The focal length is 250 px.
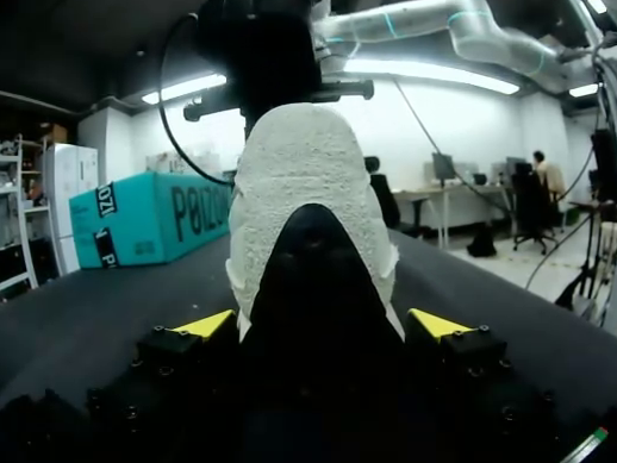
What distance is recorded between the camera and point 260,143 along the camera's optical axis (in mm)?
96

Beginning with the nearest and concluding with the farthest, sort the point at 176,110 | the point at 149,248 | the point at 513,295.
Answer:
the point at 513,295
the point at 149,248
the point at 176,110

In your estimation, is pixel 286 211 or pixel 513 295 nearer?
pixel 286 211

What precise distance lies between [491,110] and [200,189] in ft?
15.367

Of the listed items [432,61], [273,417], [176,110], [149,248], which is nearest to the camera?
[273,417]

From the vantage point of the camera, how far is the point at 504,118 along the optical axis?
311.3cm

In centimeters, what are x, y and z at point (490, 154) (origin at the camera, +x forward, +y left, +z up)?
(321.1, -297.1, 127.9)

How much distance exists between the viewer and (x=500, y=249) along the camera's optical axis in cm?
235.4

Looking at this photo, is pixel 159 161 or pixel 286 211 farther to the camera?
pixel 159 161

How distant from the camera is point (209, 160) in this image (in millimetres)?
2974

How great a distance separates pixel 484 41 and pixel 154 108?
4.253 metres

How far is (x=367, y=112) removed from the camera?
3.154 metres

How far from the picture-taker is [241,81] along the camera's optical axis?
0.146m

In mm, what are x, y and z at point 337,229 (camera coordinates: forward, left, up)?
(88, -10, 1)

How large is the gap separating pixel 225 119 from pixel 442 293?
3.588 m

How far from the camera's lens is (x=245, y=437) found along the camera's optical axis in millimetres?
70

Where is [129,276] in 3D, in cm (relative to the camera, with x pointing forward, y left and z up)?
(31.4, 27.9, -7.0)

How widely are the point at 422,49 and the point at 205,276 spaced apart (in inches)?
155.58

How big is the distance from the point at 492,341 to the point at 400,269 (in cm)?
18.4

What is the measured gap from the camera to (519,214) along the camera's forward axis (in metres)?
2.498

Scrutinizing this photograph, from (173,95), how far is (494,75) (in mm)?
4841

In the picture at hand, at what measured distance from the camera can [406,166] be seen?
3.246 m
